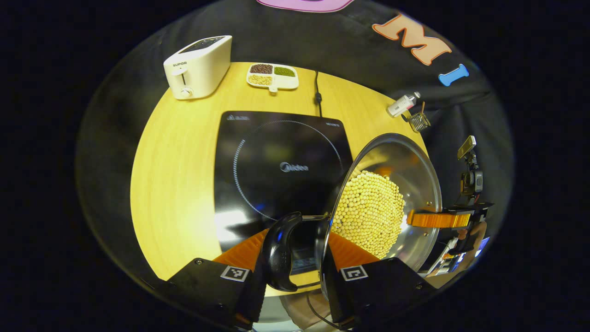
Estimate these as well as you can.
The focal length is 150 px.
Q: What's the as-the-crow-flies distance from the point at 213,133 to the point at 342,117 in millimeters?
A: 356 mm.
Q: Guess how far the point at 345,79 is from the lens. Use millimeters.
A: 498 mm.
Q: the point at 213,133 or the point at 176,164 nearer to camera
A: The point at 176,164.
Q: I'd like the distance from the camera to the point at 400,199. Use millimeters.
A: 207 mm.
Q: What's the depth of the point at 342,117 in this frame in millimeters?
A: 406 mm.
